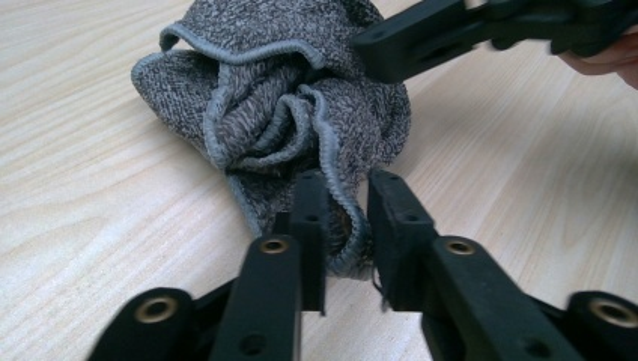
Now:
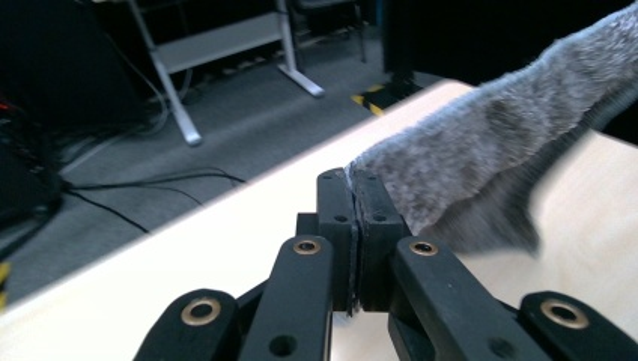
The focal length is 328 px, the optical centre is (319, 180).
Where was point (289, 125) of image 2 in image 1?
out of view
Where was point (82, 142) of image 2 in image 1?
out of view
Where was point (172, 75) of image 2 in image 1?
out of view
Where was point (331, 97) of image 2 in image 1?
out of view
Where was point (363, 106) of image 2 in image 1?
out of view
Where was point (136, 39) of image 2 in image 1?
out of view
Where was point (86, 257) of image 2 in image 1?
out of view
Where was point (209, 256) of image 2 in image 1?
out of view
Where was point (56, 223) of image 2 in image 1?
out of view
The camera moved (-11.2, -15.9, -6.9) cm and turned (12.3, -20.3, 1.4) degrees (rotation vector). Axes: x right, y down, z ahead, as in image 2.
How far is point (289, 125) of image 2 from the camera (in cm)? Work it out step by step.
Same point in image 1: out of view, so can't triangulate
Estimated depth ≈ 176.3 cm
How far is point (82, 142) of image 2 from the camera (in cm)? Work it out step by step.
Same point in image 1: out of view, so can't triangulate
Estimated depth ≈ 186.2 cm
